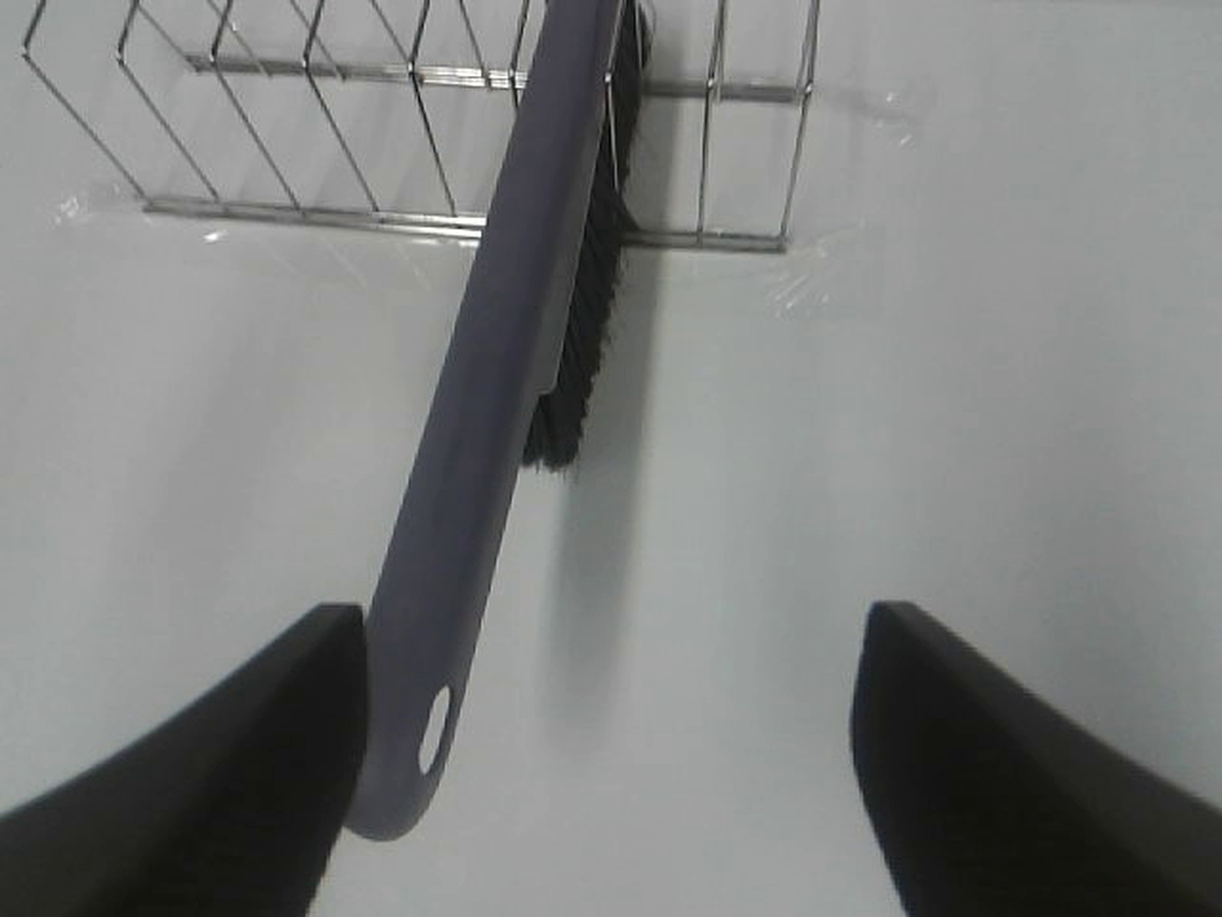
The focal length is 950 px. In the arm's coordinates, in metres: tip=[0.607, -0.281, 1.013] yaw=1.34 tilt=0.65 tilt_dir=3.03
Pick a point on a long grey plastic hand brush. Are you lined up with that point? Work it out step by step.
Long grey plastic hand brush: pixel (506, 344)
Spot straight below the gripper: (656, 693)
Offset right in the picture ≈ -0.042 m
Offset up in the picture ≈ 0.100 m
Picture right, in the arm's axes = (cos(yaw), sin(yaw)) = (cos(1.34), sin(1.34)) = (0.229, 0.973)
Picture up, in the arm's axes = (-sin(yaw), cos(yaw)) = (-0.973, 0.229)
Move = offset right × picture right + offset up × picture up = -0.042 × (0.229, 0.973) + 0.100 × (-0.973, 0.229) = (-0.107, -0.018) m
New position = tip + move = (0.607, -0.281) + (-0.107, -0.018) = (0.500, -0.299) m
Length of the move = √((-0.107)² + (-0.018)²) = 0.109 m
Lined up (within 0.02 m)? 0.109 ≥ 0.02, so no
